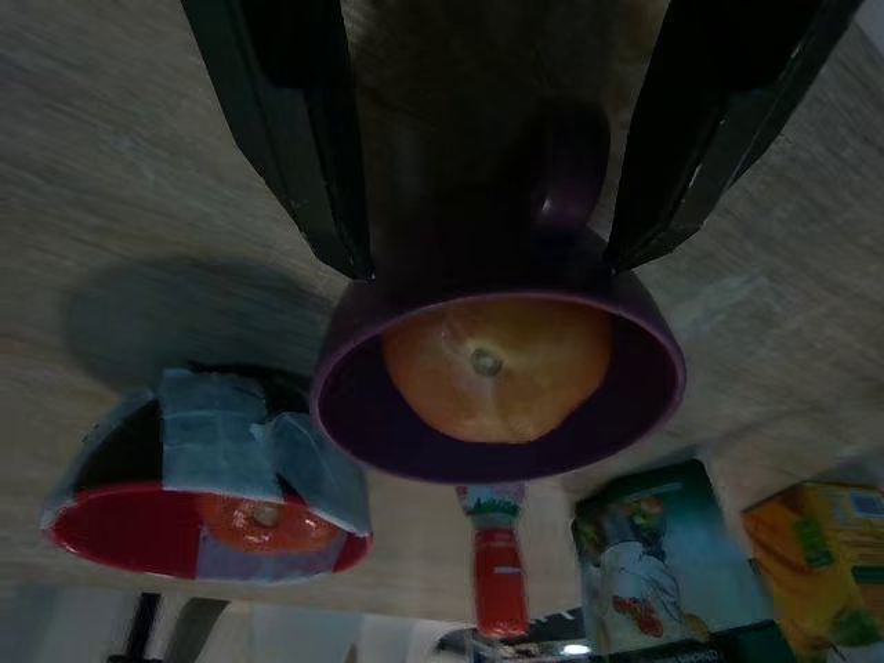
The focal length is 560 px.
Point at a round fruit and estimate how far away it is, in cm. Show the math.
Pixel: (486, 369)
Opposite edges: (388, 370), (605, 370)
Apparent size = 605 - 388 = 217 px
Actual size ≈ 5.7 cm
Depth = focal length · actual size / apparent size = 560 · 5.7 / 217 = 14.7 cm
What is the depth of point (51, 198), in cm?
15.8
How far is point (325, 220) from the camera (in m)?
0.084
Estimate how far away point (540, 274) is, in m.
0.106
